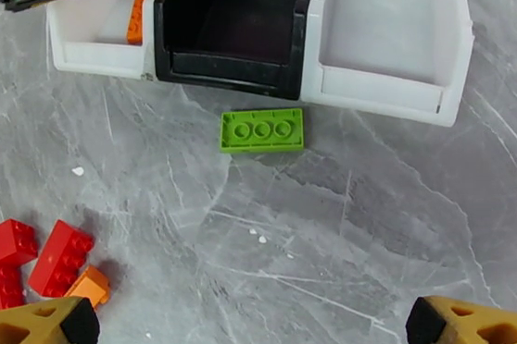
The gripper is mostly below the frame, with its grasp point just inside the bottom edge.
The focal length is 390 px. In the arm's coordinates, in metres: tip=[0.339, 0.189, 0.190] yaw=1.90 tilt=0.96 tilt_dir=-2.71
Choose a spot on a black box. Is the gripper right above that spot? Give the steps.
Black box: pixel (229, 68)
Spot straight below the gripper: (290, 318)
Gap right in the picture ≈ -0.036 m
Gap up in the picture ≈ 0.181 m
Picture right, in the arm's axes = (cos(yaw), sin(yaw)) = (cos(1.90), sin(1.90)) = (-0.323, 0.946)
Picture up, in the arm's axes = (-sin(yaw), cos(yaw)) = (-0.946, -0.323)
Move = gap right × picture right + gap up × picture up = -0.036 × (-0.323, 0.946) + 0.181 × (-0.946, -0.323) = (-0.160, -0.093) m
Target = tip + move = (0.339, 0.189) + (-0.160, -0.093) = (0.179, 0.096) m
Distance to move = √((-0.160)² + (-0.093)²) = 0.185 m
Lined up (within 0.02 m)? 0.185 ≥ 0.02, so no
